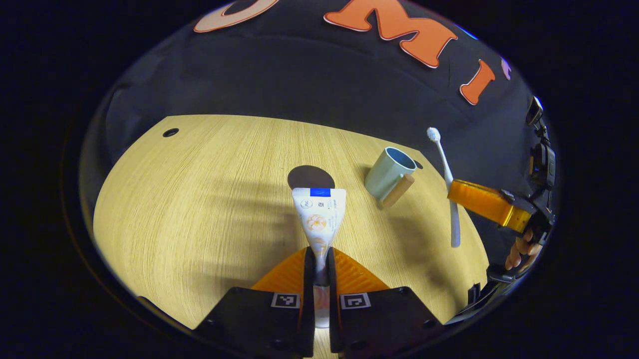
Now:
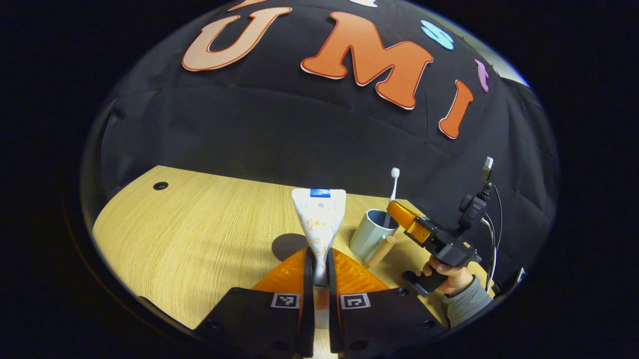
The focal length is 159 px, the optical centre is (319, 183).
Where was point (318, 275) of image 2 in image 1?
on the gripper
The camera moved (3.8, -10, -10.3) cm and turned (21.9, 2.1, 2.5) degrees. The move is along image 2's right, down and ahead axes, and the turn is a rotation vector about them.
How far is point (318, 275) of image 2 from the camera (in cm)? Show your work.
In image 1: it moves with the camera, so can't triangulate
Estimated depth ≈ 9.4 cm
